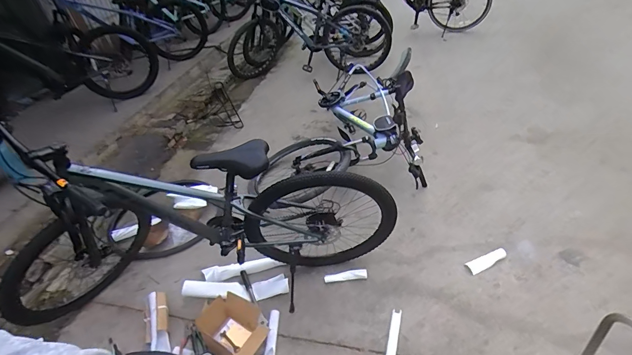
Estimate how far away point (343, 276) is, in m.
1.798
